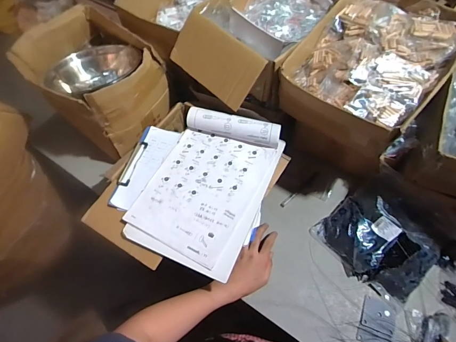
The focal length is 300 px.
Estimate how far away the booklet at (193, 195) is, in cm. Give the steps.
Opposite edges: (240, 116), (172, 259)
True span ≈ 32.9 cm
Span in pixels = √((240 - 172)² + (259 - 116)²) = 158 px
Distance from the camera = focal length · true span / span in pixels = 300 · 32.9 / 158 = 62.5 cm
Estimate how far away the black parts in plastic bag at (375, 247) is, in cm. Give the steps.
Opposite edges: (333, 210), (420, 283)
True span ≈ 25.0 cm
Span in pixels = √((420 - 333)² + (283 - 210)²) = 114 px
Distance from the camera = focal length · true span / span in pixels = 300 · 25.0 / 114 = 65.8 cm
